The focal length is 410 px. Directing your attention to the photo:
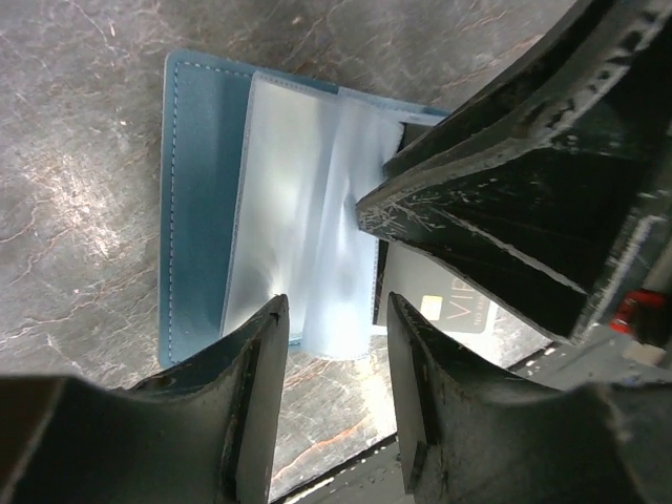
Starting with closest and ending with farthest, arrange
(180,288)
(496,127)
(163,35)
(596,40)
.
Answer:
(596,40) < (496,127) < (163,35) < (180,288)

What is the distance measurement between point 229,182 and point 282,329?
0.199 feet

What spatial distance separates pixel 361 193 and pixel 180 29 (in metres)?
0.082

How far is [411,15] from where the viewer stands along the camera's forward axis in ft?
0.529

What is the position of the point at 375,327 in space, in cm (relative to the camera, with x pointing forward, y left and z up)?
(17.6, -1.4, -3.2)

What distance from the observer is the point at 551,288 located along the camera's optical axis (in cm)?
11.8

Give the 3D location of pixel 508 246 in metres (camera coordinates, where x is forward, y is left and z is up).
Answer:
(0.111, -0.045, 0.002)

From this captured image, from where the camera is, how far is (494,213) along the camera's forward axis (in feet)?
0.370

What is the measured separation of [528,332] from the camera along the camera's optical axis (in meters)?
0.236

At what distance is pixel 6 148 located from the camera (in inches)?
4.96

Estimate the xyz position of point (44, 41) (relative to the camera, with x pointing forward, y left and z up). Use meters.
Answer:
(0.122, 0.089, 0.064)

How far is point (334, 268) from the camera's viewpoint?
159 mm

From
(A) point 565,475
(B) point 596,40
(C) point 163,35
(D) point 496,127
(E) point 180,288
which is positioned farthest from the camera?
(E) point 180,288

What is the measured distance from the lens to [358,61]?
0.158m

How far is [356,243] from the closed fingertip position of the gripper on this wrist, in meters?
0.026

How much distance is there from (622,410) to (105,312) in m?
0.160

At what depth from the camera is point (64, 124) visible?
13.0 centimetres

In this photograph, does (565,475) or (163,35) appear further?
(163,35)

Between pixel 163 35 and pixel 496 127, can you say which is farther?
pixel 163 35

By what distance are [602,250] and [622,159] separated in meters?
0.027

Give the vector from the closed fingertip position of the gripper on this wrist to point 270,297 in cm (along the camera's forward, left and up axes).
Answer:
(1.4, 2.6, 0.2)

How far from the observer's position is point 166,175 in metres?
0.144

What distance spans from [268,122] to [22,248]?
91 mm

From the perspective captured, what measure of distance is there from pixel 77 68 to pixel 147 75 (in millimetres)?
20

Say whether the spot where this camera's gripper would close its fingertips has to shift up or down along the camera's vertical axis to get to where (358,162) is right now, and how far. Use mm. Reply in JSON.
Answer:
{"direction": "up", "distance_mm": 53}

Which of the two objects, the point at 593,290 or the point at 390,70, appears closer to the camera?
the point at 593,290

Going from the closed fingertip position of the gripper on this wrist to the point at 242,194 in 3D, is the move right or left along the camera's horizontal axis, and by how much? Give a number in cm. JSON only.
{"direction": "left", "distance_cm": 3.4}
